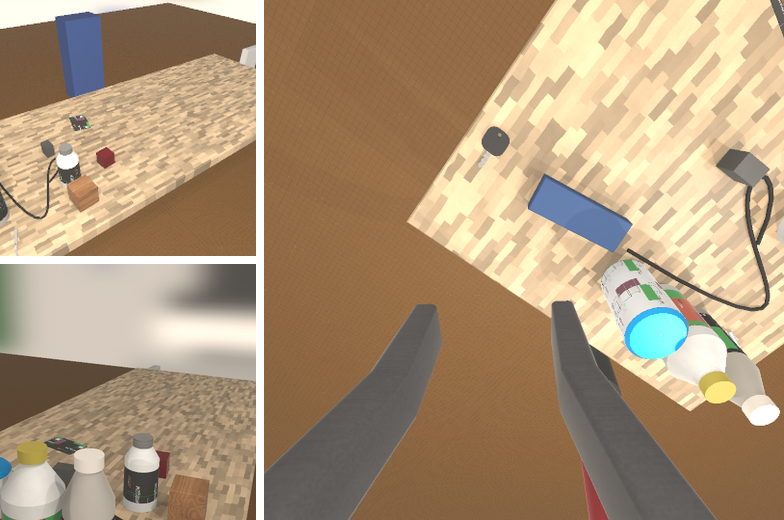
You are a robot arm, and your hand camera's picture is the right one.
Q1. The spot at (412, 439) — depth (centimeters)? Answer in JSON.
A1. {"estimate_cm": 166.7}

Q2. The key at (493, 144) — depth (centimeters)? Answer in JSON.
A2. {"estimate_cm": 35.6}

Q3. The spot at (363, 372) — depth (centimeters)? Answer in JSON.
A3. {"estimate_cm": 147.4}

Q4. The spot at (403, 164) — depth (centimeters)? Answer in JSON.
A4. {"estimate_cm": 108.7}

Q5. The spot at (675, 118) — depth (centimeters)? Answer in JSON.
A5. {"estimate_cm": 34.5}

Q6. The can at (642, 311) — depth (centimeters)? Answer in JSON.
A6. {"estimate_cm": 31.4}

